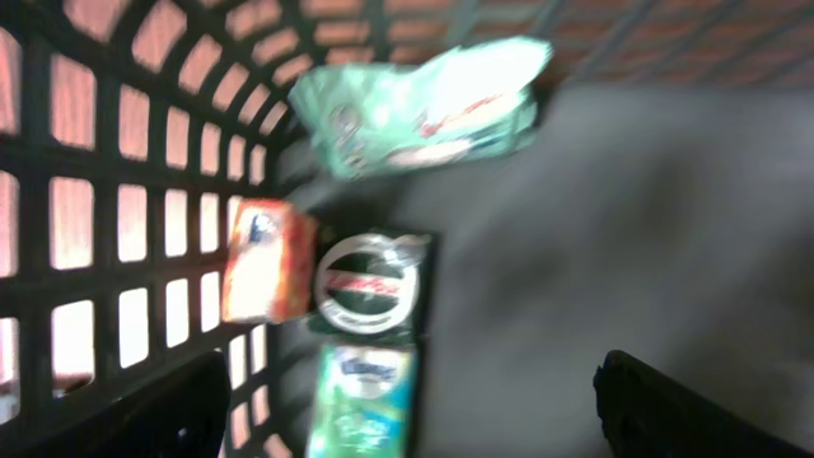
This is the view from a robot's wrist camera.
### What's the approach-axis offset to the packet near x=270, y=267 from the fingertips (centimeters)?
8.2 cm

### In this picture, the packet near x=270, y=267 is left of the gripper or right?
left

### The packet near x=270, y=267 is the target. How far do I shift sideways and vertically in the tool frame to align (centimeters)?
6.0 cm to the left, 2.1 cm down

